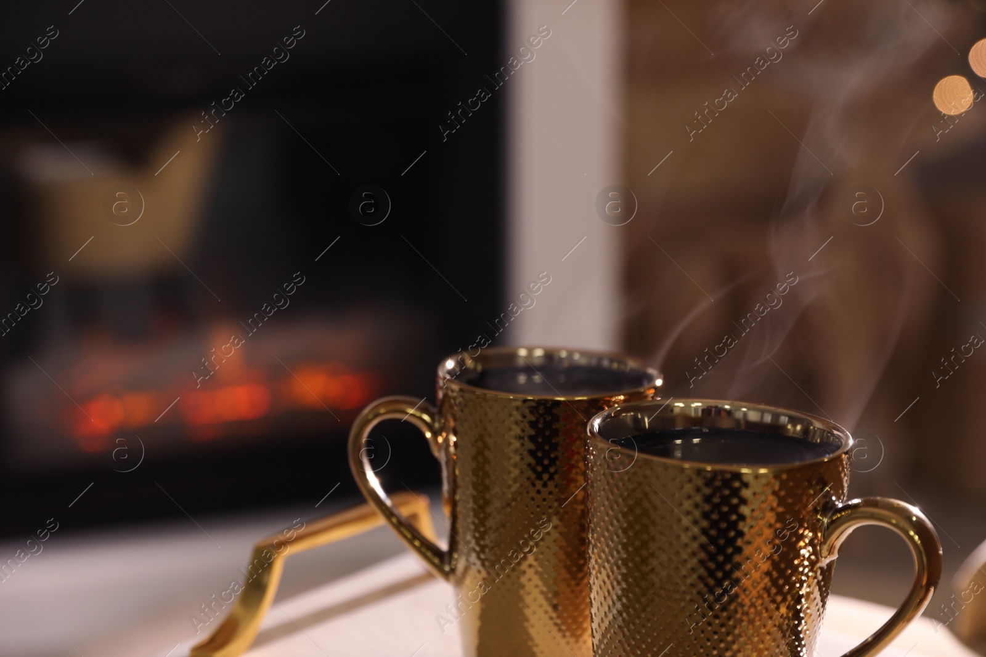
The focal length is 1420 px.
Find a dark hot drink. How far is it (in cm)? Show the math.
Location: (727, 446)
Endpoints: (612, 443), (837, 450)
Size in the image = sqrt((837 - 612)^2 + (450 - 443)^2) = 225 px
Real size: about 6.9 cm
Depth = focal length * real size / size in the image = 1420 * 6.9 / 225 = 43.5 cm
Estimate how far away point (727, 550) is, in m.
0.39
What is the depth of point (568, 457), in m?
0.44
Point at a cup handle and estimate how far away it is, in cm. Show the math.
Location: (373, 484)
Endpoints: (379, 399), (442, 578)
Size in the image = sqrt((442 - 379)^2 + (578 - 399)^2) = 190 px
Real size: about 6.5 cm
Depth = focal length * real size / size in the image = 1420 * 6.5 / 190 = 48.6 cm
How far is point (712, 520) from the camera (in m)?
0.39
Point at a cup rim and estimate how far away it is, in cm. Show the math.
Location: (729, 411)
Endpoints: (588, 423), (852, 440)
Size in the image = sqrt((852 - 588)^2 + (440 - 423)^2) = 265 px
Real size: about 7.9 cm
Depth = focal length * real size / size in the image = 1420 * 7.9 / 265 = 42.3 cm
